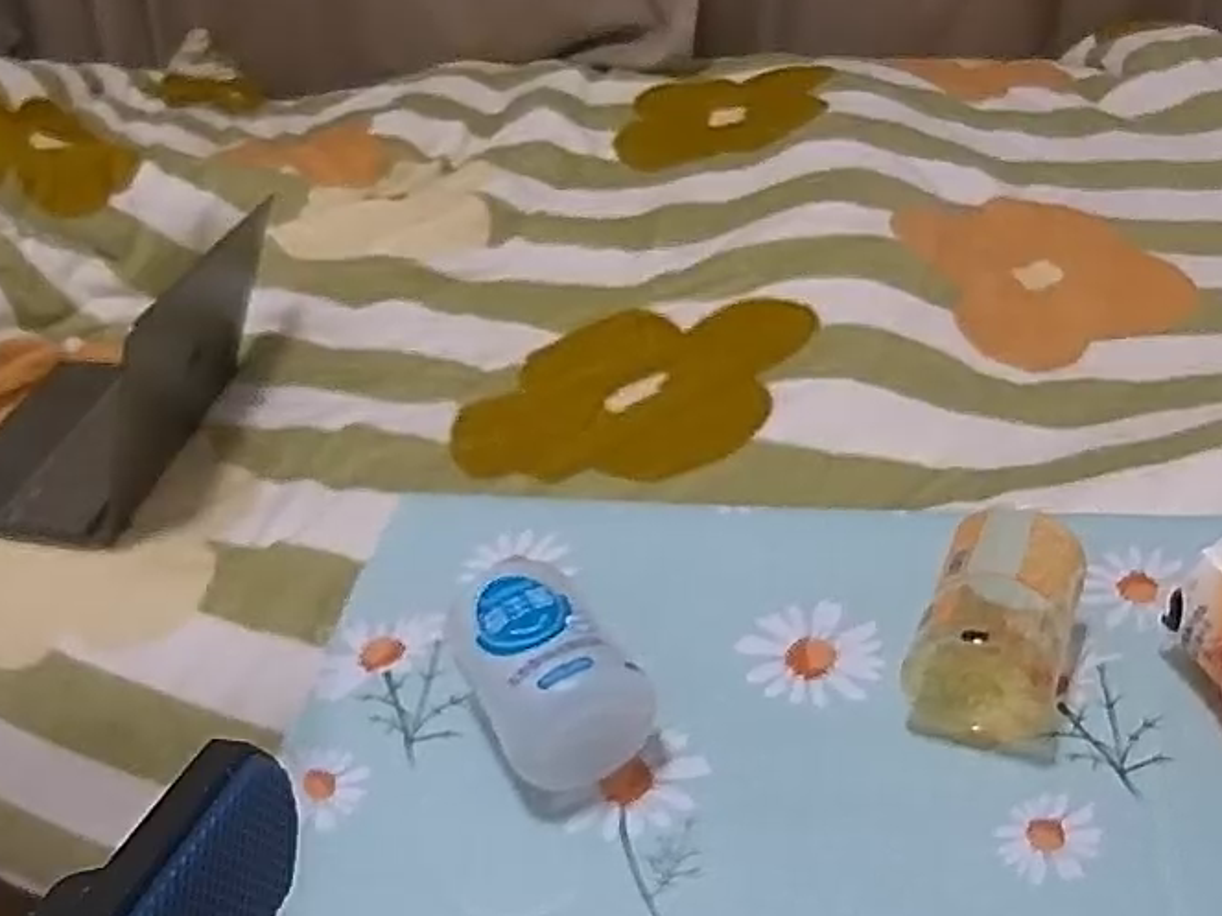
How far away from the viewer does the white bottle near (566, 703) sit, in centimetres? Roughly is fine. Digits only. 39
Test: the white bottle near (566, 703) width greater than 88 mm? no
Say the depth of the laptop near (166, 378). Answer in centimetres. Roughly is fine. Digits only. 82
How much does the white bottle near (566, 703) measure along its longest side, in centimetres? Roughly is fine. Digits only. 9
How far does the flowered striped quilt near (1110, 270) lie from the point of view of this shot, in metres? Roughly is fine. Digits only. 1.07
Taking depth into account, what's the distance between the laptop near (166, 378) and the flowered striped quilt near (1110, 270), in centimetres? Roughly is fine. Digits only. 86
